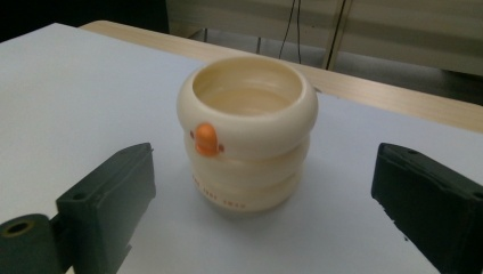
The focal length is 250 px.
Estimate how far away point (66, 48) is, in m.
0.437
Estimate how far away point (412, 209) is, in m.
0.077
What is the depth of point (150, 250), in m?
0.188
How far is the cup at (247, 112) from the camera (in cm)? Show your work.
Actual size ≈ 12.7 cm
Endpoints: (247, 57), (247, 211)
Apparent size = 211 - 57 = 154 px
Distance = focal length · actual size / apparent size = 250 · 12.7 / 154 = 20.6 cm
